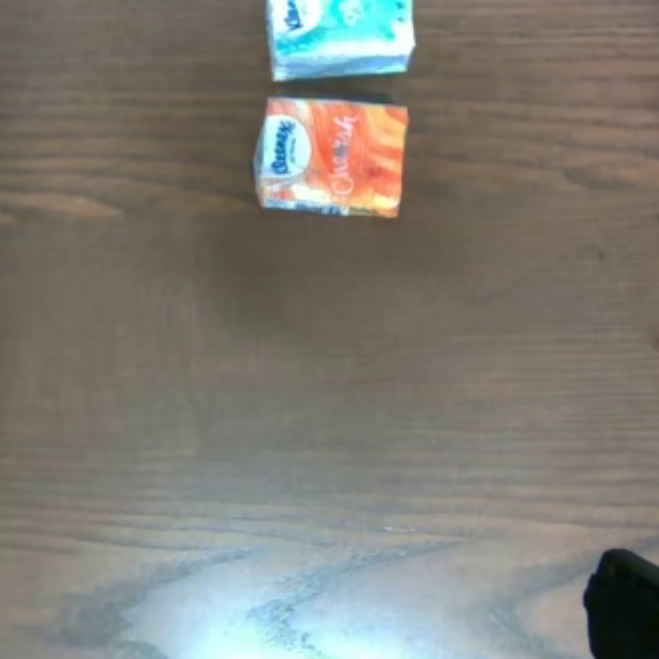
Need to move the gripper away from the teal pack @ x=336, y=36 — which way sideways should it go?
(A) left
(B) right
A
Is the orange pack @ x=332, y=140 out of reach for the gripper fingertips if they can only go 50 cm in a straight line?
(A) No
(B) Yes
A
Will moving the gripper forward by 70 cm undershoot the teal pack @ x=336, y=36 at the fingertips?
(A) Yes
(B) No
B
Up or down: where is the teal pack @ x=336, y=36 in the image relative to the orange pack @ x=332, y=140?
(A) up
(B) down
A
